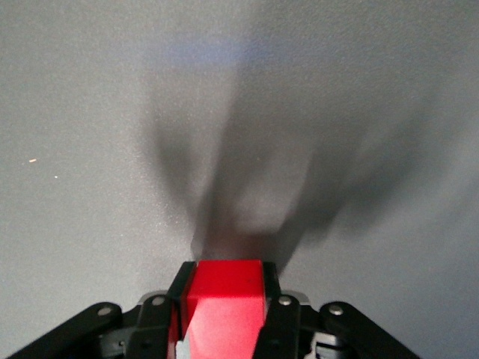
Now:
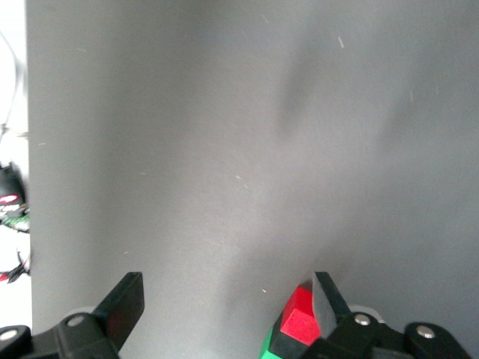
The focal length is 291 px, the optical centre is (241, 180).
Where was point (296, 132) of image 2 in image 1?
[128, 47]
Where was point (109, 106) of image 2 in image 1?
out of view
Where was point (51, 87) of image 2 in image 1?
out of view
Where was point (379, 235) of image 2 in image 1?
[323, 236]
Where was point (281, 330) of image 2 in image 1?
out of view
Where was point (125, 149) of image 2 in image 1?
out of view
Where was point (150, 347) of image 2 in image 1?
out of view
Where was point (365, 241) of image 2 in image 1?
[300, 249]
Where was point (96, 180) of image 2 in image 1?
out of view
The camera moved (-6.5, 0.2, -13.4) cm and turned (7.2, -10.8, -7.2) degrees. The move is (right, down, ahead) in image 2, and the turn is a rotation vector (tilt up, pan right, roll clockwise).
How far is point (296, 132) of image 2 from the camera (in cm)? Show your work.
Same point in image 1: (128, 47)
Lens distortion: small
Without the rotation = (128, 47) rotated by (-7.2, 10.8, 7.2) degrees = (205, 86)
Shift in x = 205 - 296 = -91 px
Pixels from centre = 205 - 241 = -36 px
Depth = (focal length · move right - pixels from centre · move ahead) / shift = (291 · (-6.5) - (-36) · (-13.4)) / (-91) = (-1891.5 - 482.4) / (-91) = -2373.9 / (-91) = 26.1 cm
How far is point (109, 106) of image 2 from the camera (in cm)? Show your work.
Same point in image 1: out of view, so can't triangulate
Estimated depth ≈ 29.7 cm
